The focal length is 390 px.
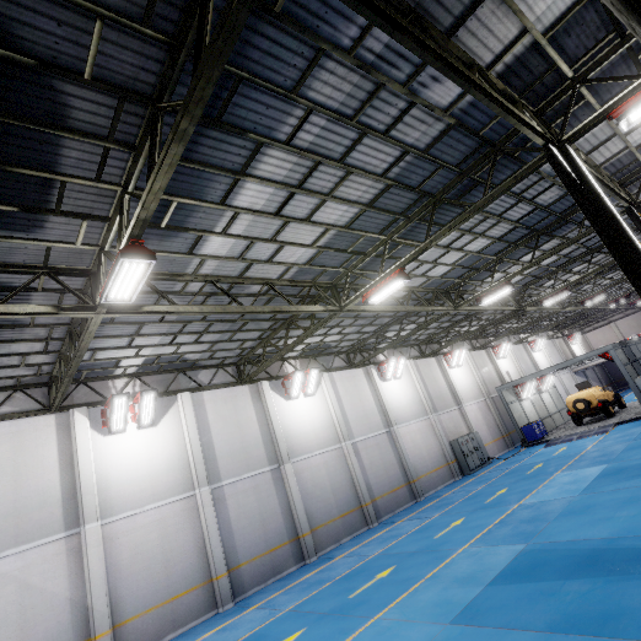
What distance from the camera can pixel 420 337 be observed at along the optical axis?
2753cm

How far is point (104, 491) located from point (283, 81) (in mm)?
14050

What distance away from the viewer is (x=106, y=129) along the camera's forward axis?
5977 mm

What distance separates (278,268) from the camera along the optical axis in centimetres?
1184

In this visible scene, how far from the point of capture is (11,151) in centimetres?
581

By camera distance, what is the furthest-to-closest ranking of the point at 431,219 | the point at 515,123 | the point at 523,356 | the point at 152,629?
the point at 523,356
the point at 152,629
the point at 431,219
the point at 515,123

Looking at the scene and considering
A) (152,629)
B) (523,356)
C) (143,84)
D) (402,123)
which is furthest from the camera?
(523,356)

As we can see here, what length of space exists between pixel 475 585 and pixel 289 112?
35.4 ft

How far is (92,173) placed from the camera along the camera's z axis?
664 cm

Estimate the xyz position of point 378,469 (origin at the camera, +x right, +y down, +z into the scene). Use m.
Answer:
(3.13, 8.04, 21.51)

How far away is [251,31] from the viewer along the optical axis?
17.5 feet

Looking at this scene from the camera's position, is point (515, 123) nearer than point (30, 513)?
Yes

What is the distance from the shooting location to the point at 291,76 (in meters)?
6.18

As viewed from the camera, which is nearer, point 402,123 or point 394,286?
point 402,123

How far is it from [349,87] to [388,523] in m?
18.6

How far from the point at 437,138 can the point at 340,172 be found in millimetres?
2273

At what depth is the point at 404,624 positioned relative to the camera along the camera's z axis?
335 inches

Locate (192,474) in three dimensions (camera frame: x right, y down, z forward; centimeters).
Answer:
(-508, 606, 1559)

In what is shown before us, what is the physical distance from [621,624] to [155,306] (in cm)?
1044

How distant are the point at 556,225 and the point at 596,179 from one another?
236 inches

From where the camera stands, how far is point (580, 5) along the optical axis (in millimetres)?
6618

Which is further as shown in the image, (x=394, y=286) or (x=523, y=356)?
(x=523, y=356)

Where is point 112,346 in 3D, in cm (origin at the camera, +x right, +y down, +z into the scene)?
(-701, 87, 1314)
